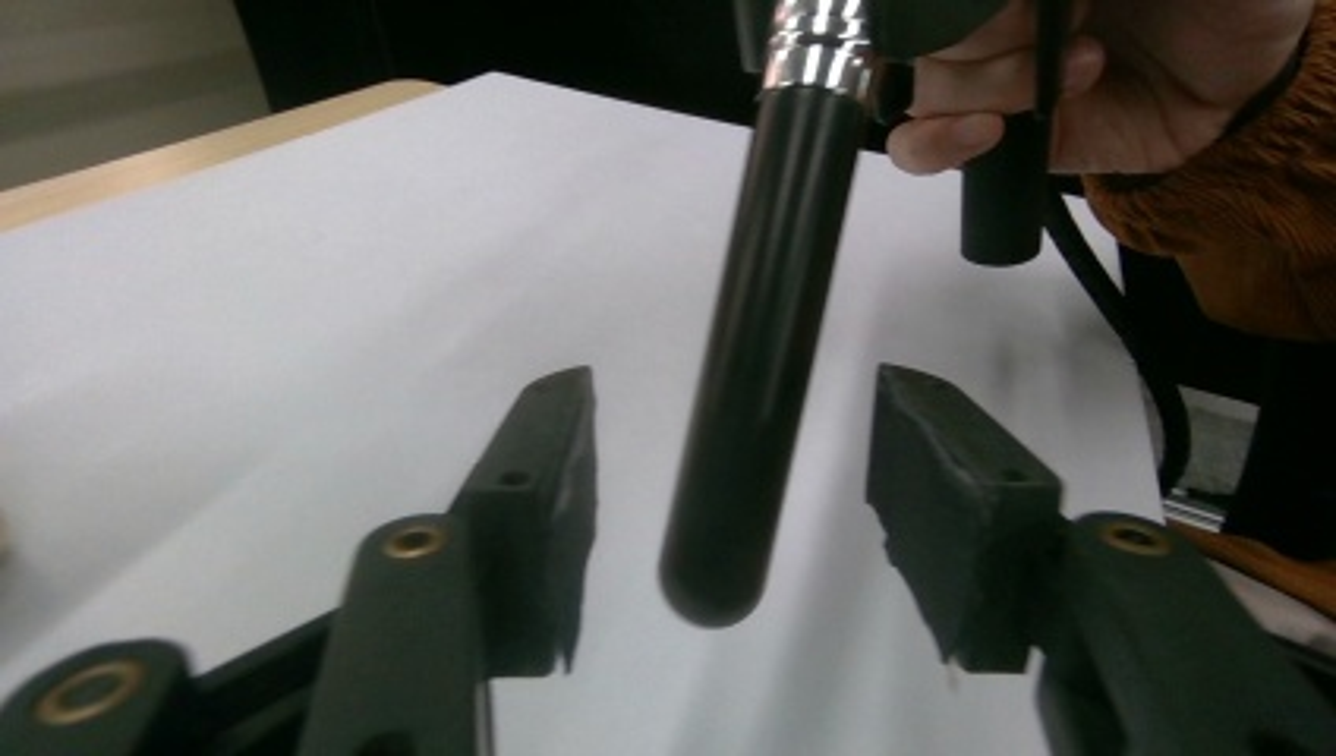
1. How wide does the black handle at (x=764, y=344) measure?
about 1.5 centimetres
2. The black handle at (x=764, y=344): how long?
about 7.6 centimetres
